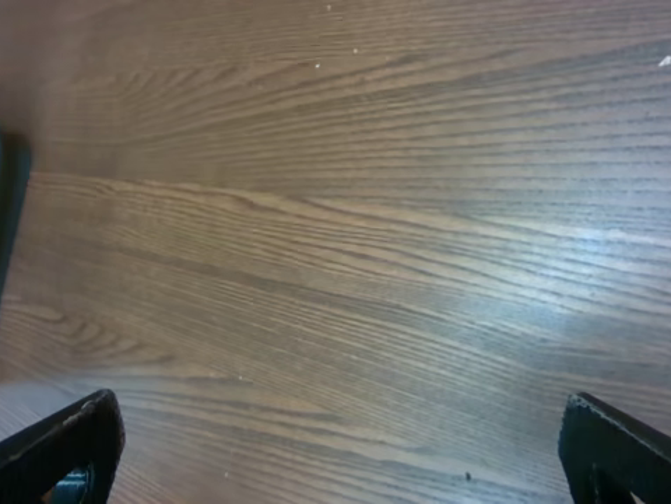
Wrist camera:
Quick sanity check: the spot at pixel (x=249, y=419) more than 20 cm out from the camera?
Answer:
Yep
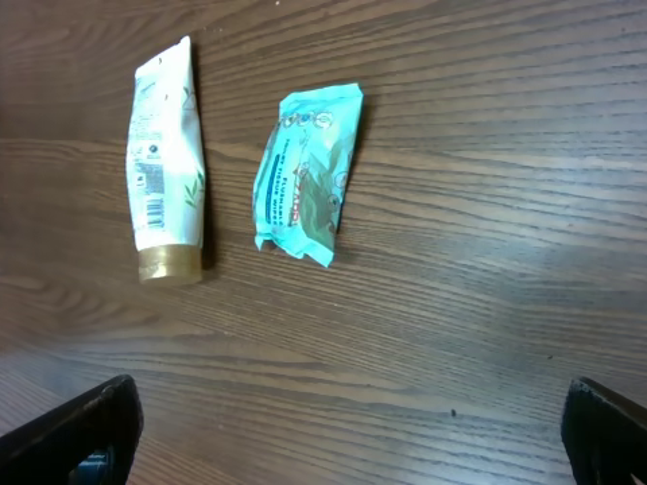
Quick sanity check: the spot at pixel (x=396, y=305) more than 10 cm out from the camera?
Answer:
Yep
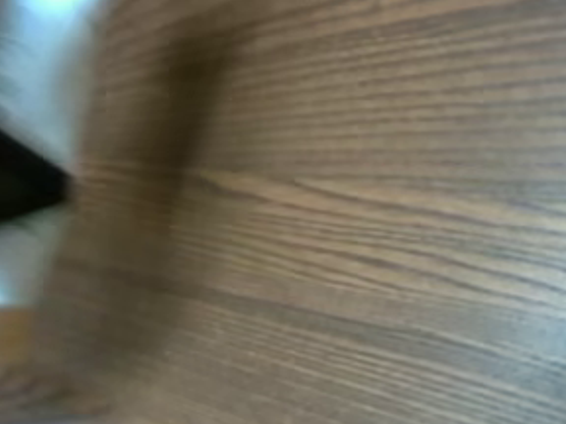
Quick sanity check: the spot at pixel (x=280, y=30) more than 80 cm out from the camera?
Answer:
Nope
